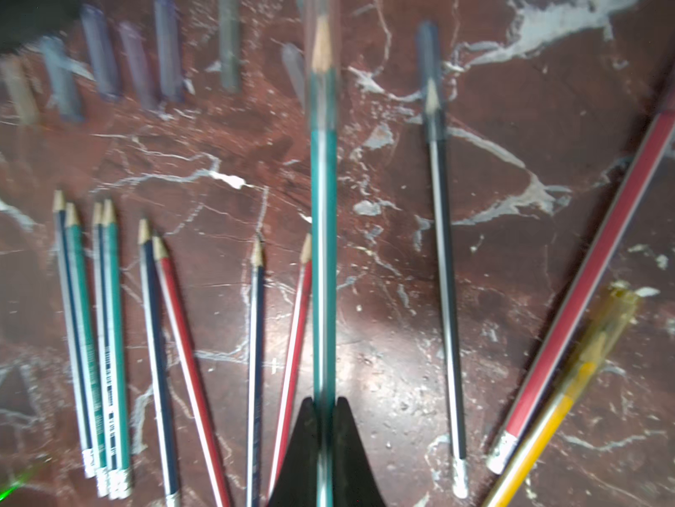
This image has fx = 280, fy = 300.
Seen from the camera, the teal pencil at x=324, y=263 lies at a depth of 8.2 cm.
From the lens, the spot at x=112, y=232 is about 16.7 cm away.
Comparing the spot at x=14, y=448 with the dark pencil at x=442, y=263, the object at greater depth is the spot at x=14, y=448.
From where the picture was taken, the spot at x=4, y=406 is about 20.6 cm away.
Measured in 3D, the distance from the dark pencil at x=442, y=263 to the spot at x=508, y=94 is 7.3 cm.
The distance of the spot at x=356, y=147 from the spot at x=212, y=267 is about 10.1 cm.
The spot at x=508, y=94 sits 12.7 cm from the camera.
